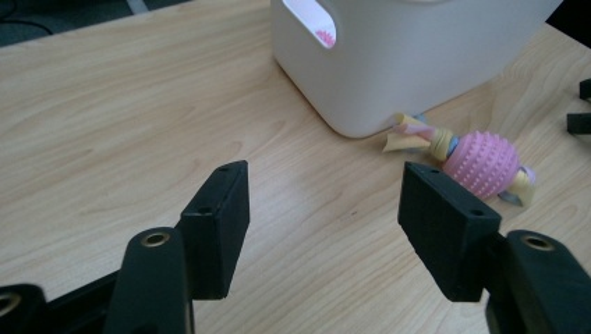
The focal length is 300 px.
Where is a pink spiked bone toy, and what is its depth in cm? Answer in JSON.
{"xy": [478, 156], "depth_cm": 24.3}
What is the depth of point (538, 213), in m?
0.278
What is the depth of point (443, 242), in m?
0.078
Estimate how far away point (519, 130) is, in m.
0.334
